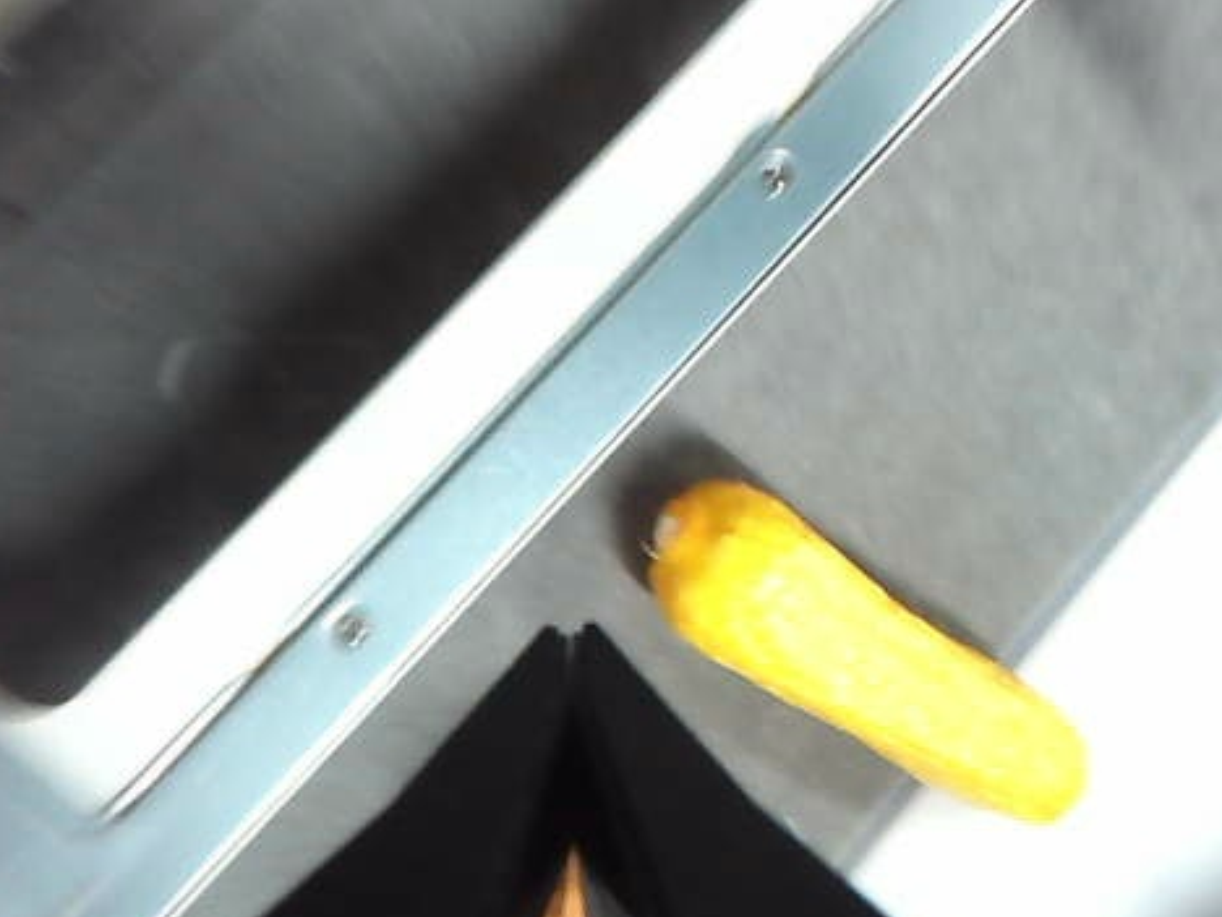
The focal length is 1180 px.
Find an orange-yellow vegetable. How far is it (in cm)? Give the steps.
Position in the image: (753, 586)
Opposite edges: (823, 717), (904, 608)
Size in the image = √((904 - 823)² + (717 - 608)²) = 136 px
Physical size ≈ 3.3 cm
Distance = focal length × physical size / size in the image = 1180 × 3.3 / 136 = 28.6 cm
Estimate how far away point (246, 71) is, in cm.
25.8
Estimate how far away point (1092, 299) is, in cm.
32.5
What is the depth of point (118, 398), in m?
0.256
